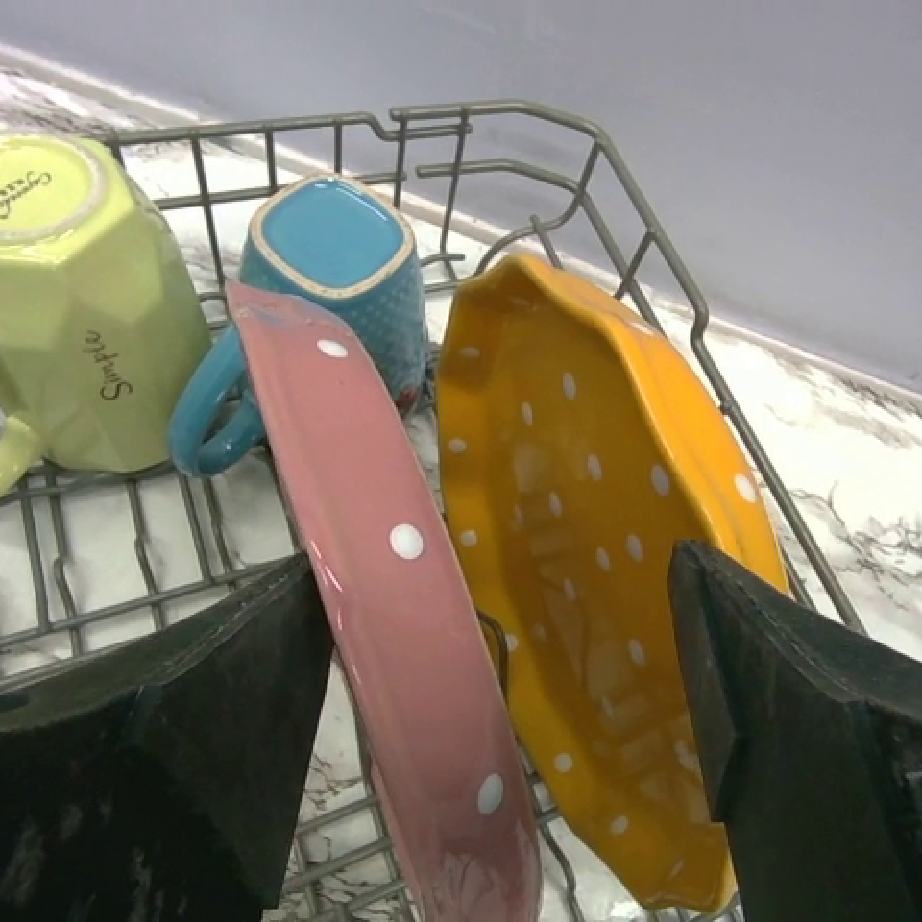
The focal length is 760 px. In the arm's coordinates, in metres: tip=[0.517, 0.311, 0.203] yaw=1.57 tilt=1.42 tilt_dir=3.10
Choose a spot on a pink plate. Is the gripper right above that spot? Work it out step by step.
Pink plate: at (423, 682)
Spot straight below the gripper: (433, 743)
Offset right in the picture ≈ -0.016 m
Offset up in the picture ≈ -0.028 m, after correcting for the viewing angle (in raw pixels, the point is above the landing spot)
Picture right, in the arm's axes = (cos(yaw), sin(yaw)) = (cos(1.57), sin(1.57)) = (0.001, 1.000)
Picture up, in the arm's axes = (-sin(yaw), cos(yaw)) = (-1.000, 0.001)
Move = offset right * picture right + offset up * picture up = -0.016 * (0.001, 1.000) + (-0.028) * (-1.000, 0.001) = (0.028, -0.016) m
Goal = tip + move = (0.517, 0.311) + (0.028, -0.016) = (0.545, 0.295) m
Distance to move = sqrt(0.028^2 + (-0.016)^2) = 0.032 m
Lined up (within 0.02 m)? 0.032 >= 0.02, so no
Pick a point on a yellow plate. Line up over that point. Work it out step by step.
Yellow plate: at (590, 452)
Spot straight below the gripper: (433, 743)
Offset right in the picture ≈ 0.031 m
Offset up in the picture ≈ 0.054 m
Picture right, in the arm's axes = (cos(yaw), sin(yaw)) = (cos(1.57), sin(1.57)) = (0.001, 1.000)
Picture up, in the arm's axes = (-sin(yaw), cos(yaw)) = (-1.000, 0.001)
Move = offset right * picture right + offset up * picture up = 0.031 * (0.001, 1.000) + 0.054 * (-1.000, 0.001) = (-0.054, 0.031) m
Goal = tip + move = (0.517, 0.311) + (-0.054, 0.031) = (0.463, 0.342) m
Distance to move = sqrt((-0.054)^2 + 0.031^2) = 0.062 m
Lined up before moving (within 0.02 m)? 0.062 >= 0.02, so no
